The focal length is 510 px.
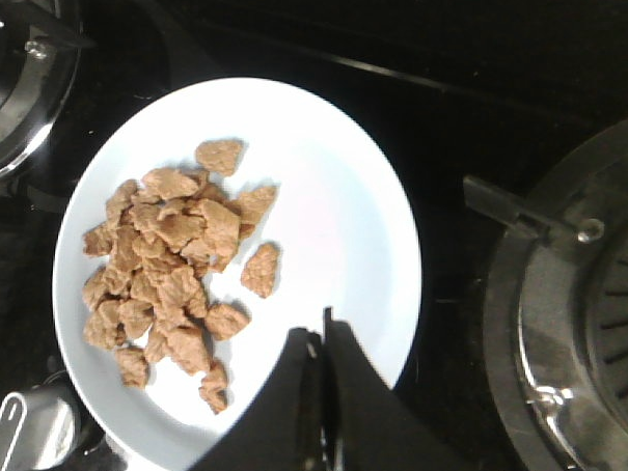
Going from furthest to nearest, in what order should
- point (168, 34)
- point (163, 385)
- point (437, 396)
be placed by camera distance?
point (168, 34)
point (163, 385)
point (437, 396)

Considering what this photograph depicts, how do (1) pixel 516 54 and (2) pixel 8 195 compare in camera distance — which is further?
(2) pixel 8 195

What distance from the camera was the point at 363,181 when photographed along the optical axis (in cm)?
21.9

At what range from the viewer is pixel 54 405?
0.836ft

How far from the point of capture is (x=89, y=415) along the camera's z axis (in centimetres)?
26.7

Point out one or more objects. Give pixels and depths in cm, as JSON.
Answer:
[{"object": "plate", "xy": [334, 206], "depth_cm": 23.3}]

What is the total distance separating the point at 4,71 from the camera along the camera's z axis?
0.289 meters

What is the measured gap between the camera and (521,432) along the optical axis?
0.658 feet

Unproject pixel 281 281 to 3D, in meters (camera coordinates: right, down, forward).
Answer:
(-0.015, 0.022, 0.240)

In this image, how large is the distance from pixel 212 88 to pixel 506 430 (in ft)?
0.638

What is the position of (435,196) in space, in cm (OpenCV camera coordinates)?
(5.4, -1.7, 22.6)

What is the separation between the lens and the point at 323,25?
25.1cm

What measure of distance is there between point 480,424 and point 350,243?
92mm

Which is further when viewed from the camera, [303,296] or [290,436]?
[303,296]

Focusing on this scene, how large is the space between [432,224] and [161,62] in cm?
17.1

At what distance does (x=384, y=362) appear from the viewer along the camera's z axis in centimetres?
20.8

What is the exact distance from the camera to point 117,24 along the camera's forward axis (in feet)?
0.953

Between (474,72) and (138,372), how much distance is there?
0.212 meters
